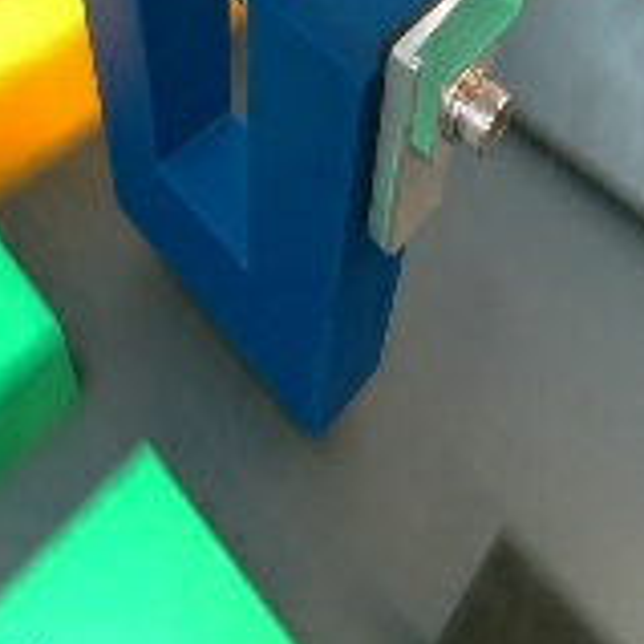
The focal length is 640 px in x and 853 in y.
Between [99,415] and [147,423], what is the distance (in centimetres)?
1.6

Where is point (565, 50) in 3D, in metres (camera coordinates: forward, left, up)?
(0.275, -0.106, 0.089)

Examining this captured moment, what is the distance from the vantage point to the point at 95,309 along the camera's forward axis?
22.5 centimetres

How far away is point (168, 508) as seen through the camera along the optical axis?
16.4cm

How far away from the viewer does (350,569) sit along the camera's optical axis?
0.635ft

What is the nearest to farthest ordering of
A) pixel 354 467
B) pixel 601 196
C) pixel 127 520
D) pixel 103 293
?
pixel 127 520 < pixel 354 467 < pixel 103 293 < pixel 601 196

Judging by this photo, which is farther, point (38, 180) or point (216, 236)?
point (38, 180)

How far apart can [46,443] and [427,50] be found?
0.153 meters

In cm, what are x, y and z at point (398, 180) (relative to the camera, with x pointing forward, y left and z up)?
(13.2, -1.6, 2.2)

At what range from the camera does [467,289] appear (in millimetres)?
246

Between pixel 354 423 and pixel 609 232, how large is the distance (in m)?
0.132

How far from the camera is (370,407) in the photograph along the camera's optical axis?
0.219 meters

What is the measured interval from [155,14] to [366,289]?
0.079 meters

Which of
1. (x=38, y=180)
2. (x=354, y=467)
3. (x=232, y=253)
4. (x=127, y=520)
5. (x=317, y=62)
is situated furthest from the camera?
(x=38, y=180)

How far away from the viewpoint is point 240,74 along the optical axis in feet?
0.952

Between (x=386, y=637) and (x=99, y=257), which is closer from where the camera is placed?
(x=386, y=637)

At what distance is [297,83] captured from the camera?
0.429 feet

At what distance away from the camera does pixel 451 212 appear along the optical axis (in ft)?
0.864

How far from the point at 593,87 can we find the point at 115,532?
0.232m

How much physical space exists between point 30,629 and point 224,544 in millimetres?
59

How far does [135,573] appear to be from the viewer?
6.15 inches

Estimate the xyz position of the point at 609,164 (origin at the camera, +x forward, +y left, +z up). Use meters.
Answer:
(0.268, -0.121, 0.050)

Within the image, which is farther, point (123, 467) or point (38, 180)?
point (38, 180)
